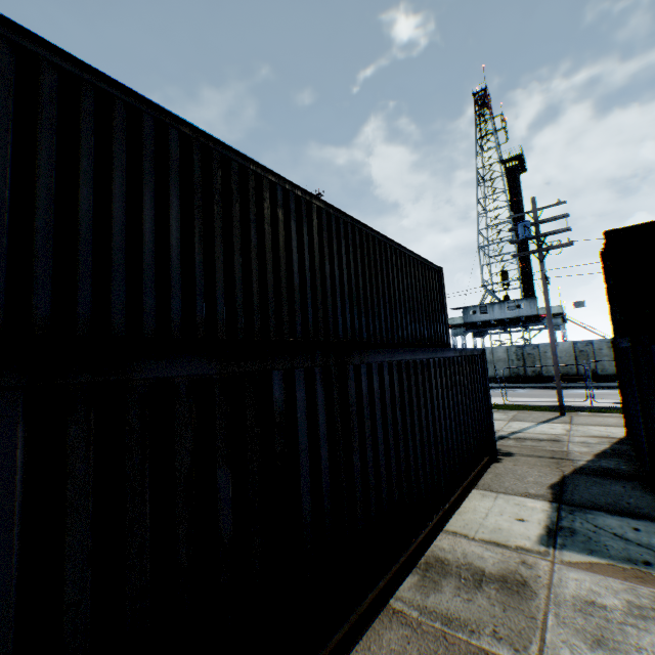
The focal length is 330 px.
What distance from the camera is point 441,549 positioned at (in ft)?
16.0

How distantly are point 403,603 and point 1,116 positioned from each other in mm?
6311

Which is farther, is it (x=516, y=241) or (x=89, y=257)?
(x=516, y=241)

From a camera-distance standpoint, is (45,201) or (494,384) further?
(494,384)

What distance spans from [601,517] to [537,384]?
25726 millimetres

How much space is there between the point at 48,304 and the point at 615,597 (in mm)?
6676

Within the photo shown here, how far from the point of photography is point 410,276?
31.3 ft

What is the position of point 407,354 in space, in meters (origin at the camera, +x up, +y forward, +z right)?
(-0.43, 5.23, 1.28)

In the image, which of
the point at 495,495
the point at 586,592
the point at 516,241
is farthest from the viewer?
the point at 516,241

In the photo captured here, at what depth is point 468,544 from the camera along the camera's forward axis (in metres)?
4.95

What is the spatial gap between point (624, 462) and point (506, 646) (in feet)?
24.1

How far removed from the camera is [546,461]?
8469 mm

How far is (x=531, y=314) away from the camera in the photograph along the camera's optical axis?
106 ft

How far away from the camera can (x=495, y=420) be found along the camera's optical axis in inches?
551

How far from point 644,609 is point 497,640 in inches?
68.8

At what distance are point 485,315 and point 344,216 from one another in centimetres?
3229

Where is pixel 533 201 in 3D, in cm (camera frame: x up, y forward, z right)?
(582, 1507, 949)

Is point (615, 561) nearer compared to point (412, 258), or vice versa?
point (615, 561)

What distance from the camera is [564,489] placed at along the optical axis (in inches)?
263

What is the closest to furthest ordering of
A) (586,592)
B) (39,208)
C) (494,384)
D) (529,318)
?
(39,208)
(586,592)
(494,384)
(529,318)

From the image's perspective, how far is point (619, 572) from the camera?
4.15 m

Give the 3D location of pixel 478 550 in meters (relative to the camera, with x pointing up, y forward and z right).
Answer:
(-3.27, 4.81, 2.22)

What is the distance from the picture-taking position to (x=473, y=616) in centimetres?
360
